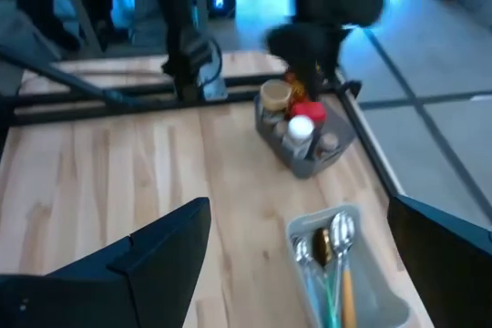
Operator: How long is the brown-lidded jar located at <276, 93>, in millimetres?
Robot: I make the brown-lidded jar located at <276, 93> about 87 millimetres.
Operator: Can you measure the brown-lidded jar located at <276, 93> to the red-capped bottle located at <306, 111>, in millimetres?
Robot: ~71 millimetres
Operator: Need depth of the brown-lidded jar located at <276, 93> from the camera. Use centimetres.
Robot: It's roughly 60.3 centimetres from the lens.
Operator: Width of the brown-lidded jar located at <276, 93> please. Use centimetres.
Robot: I'd put it at 5.2 centimetres.
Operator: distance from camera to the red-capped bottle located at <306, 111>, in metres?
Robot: Around 0.597 metres.
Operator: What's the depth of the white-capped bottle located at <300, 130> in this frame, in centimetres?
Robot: 54.4 centimetres.
